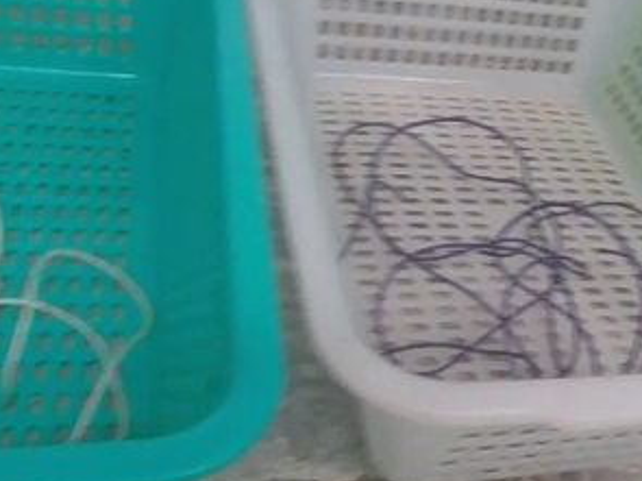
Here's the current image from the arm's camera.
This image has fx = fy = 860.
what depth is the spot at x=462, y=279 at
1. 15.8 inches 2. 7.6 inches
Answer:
1. 15.8 inches
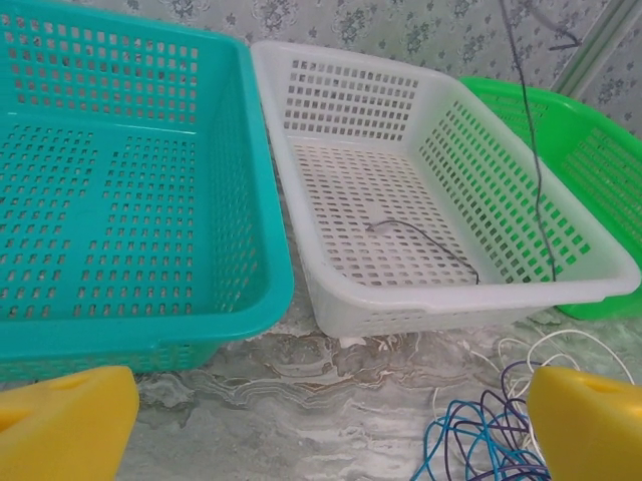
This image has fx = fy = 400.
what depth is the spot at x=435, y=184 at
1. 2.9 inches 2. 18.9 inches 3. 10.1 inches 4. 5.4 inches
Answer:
2. 18.9 inches
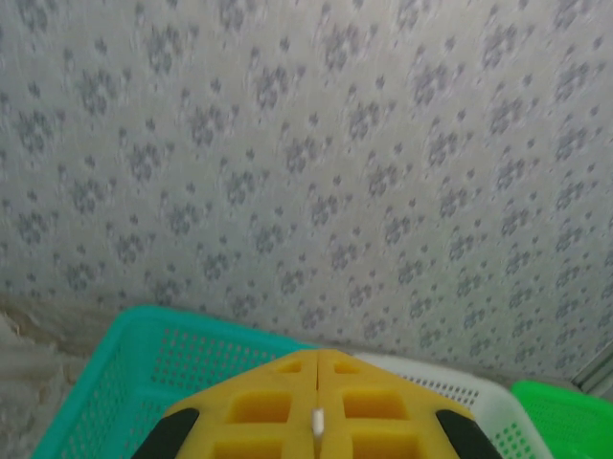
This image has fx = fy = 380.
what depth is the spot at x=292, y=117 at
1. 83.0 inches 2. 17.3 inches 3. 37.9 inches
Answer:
2. 17.3 inches
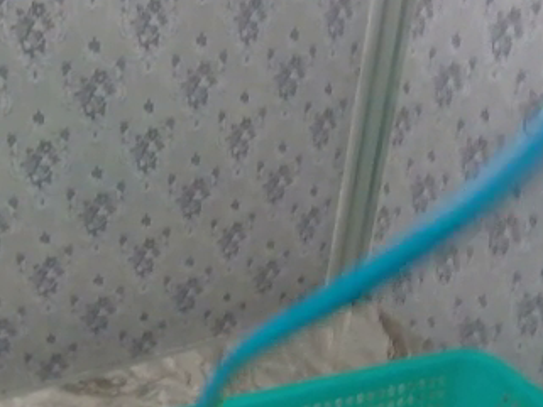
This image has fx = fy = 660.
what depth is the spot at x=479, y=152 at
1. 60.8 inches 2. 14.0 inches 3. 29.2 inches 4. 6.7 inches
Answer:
3. 29.2 inches
